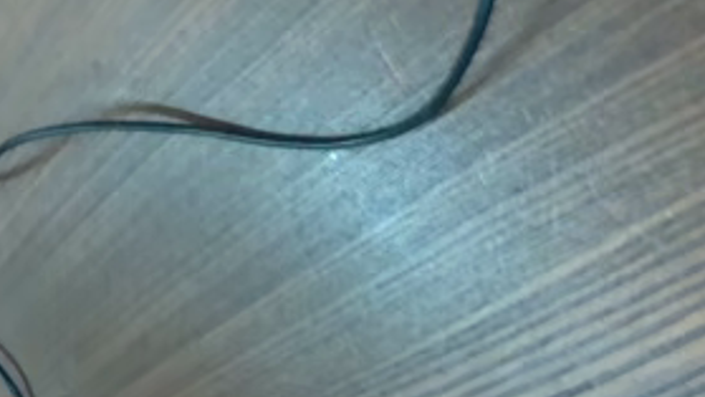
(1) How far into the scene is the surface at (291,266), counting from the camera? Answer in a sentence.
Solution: The distance between the lens and the surface at (291,266) is 26.6 cm.
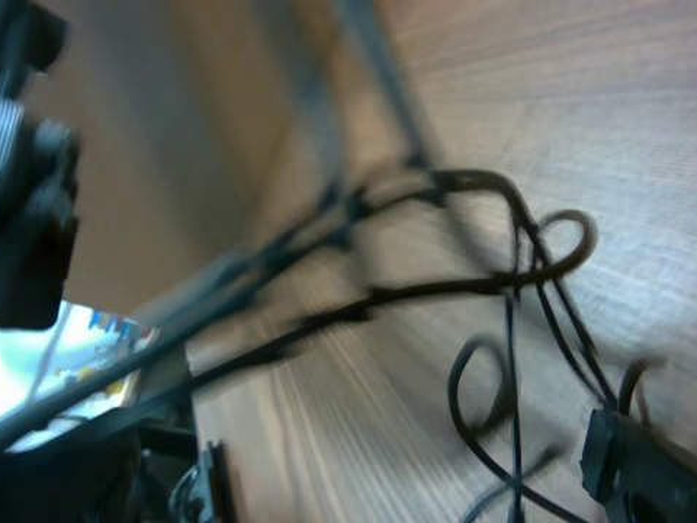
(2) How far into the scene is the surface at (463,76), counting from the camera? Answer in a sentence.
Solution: The distance between the lens and the surface at (463,76) is 41.1 cm.
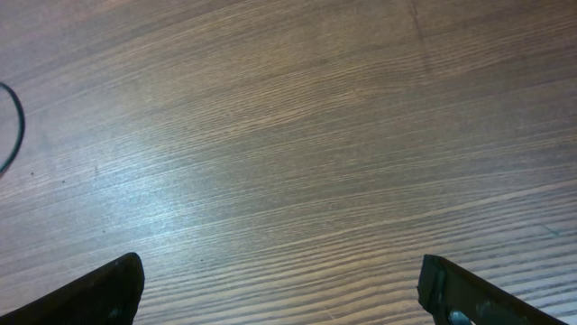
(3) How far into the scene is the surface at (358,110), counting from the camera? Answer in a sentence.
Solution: The distance between the lens and the surface at (358,110) is 29.2 cm.
